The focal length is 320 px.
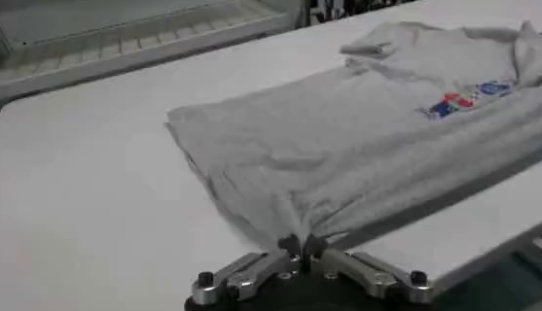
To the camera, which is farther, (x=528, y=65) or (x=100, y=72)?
(x=100, y=72)

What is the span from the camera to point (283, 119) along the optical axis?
407 mm

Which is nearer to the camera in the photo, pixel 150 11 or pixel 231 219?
pixel 231 219

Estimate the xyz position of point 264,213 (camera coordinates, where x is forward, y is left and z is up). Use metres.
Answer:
(0.250, 0.005, -0.045)

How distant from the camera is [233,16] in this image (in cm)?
116.3

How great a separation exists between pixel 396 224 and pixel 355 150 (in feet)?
0.33

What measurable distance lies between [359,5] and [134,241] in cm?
128.7

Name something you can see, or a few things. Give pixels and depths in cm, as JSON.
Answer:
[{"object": "T-shirt", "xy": [379, 148], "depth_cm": 32.2}]

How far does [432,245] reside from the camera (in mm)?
237

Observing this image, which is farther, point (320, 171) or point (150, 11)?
point (150, 11)

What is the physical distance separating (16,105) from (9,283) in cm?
43.6

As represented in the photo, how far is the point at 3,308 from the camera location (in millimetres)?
247

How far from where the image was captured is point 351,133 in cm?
36.3

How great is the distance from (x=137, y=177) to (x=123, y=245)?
0.10 meters

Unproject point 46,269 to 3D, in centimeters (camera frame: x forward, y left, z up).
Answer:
(27.1, 18.8, -9.6)

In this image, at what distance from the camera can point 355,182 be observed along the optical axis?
270mm

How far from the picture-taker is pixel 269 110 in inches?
16.86

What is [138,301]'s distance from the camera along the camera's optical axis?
0.769ft
